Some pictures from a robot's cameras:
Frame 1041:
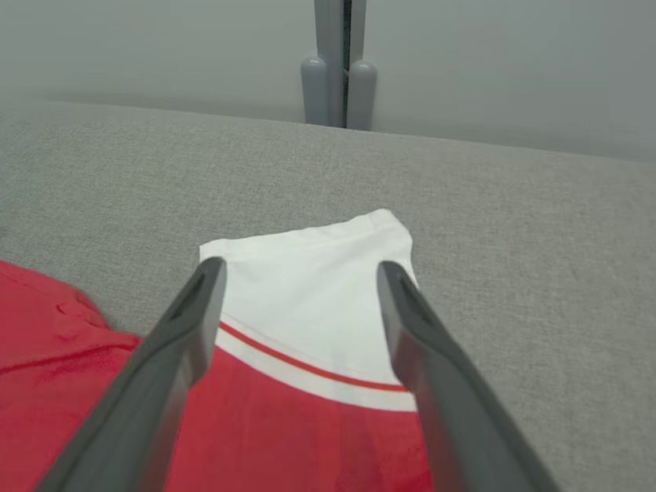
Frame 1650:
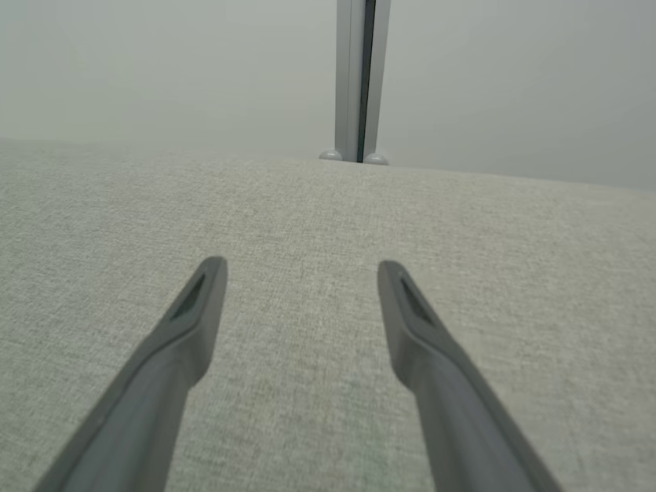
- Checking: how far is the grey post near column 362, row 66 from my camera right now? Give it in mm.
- The grey post near column 362, row 66 is at a depth of 528 mm.
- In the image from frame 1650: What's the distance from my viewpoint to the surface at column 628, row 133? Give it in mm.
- By my estimate, the surface at column 628, row 133 is 492 mm from the camera.
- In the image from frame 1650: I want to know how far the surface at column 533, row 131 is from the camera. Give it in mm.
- Relative to the camera, the surface at column 533, row 131 sits at a depth of 518 mm.
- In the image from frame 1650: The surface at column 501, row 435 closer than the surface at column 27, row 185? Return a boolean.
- True
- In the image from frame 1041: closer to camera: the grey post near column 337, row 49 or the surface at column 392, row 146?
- Comparing the grey post near column 337, row 49 with the surface at column 392, row 146, the nearer to the camera is the surface at column 392, row 146.
